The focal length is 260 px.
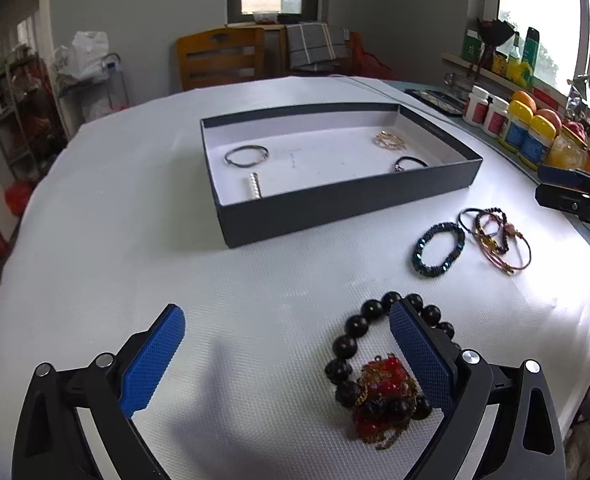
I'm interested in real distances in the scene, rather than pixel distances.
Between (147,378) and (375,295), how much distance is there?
0.470ft

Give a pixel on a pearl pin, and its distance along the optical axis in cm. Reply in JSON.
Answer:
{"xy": [254, 185], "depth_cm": 23.1}

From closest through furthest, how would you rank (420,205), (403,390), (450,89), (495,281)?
(403,390) → (495,281) → (420,205) → (450,89)

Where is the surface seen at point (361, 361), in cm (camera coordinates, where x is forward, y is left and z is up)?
(13.5, -3.9, -7.1)

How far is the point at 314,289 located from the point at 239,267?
0.055 meters

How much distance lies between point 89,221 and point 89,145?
0.816 ft

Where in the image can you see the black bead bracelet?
(376, 354)

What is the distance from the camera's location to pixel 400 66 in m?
1.014

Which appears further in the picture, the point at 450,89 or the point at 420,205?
the point at 450,89

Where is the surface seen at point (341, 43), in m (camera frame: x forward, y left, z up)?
(0.971, -0.234, 0.954)

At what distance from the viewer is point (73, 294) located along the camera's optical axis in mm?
148

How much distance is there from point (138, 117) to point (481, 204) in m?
0.582

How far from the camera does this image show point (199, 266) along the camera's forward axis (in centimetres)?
17.6

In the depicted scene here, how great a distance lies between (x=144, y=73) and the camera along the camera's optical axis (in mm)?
885

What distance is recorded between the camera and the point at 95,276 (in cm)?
16.2

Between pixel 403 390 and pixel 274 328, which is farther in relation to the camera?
pixel 274 328

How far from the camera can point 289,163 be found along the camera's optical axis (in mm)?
265

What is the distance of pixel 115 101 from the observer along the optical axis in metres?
0.824

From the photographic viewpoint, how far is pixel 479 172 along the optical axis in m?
0.295
